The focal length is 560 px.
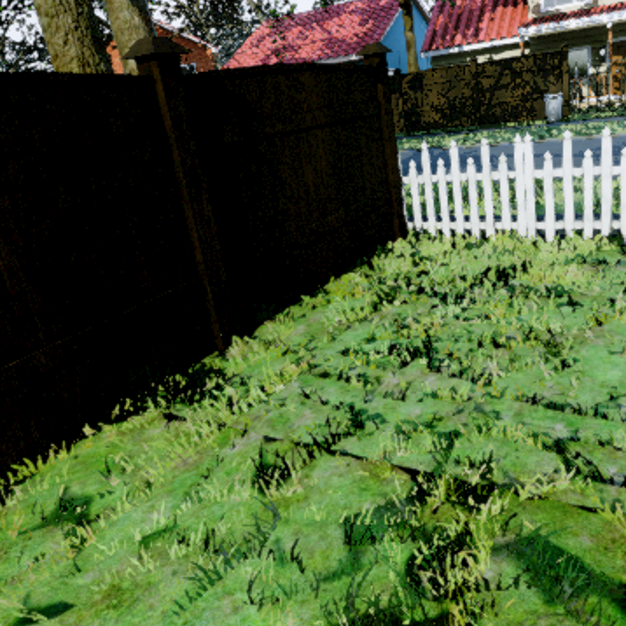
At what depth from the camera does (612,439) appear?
254 cm

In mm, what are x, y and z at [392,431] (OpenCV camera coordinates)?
(445, 627, 3022)

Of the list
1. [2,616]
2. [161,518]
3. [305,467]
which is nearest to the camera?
[2,616]

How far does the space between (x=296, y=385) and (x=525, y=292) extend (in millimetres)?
2176

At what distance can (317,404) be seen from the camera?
343 cm

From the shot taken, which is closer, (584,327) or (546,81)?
(584,327)

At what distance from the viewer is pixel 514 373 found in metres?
3.35

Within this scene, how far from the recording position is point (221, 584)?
2314 mm

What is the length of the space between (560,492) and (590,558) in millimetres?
327

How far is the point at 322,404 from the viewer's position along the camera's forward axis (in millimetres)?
3413

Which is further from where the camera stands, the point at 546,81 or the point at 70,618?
the point at 546,81

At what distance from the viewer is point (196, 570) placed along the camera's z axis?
7.91 ft

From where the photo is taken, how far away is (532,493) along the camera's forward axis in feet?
7.80

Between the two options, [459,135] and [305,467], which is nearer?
[305,467]

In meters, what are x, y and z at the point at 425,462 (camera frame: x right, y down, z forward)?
(0.56, 0.72, 2.72)

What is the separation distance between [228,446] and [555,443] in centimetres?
172

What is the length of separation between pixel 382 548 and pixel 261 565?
1.60 feet

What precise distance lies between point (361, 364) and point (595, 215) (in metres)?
4.68

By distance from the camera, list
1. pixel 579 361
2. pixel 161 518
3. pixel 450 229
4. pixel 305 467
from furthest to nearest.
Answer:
pixel 450 229 > pixel 579 361 > pixel 305 467 > pixel 161 518

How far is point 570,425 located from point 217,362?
7.96 ft

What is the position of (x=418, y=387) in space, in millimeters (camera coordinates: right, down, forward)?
(664, 448, 3404)

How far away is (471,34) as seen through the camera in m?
24.2

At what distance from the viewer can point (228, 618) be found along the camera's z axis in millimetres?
2162
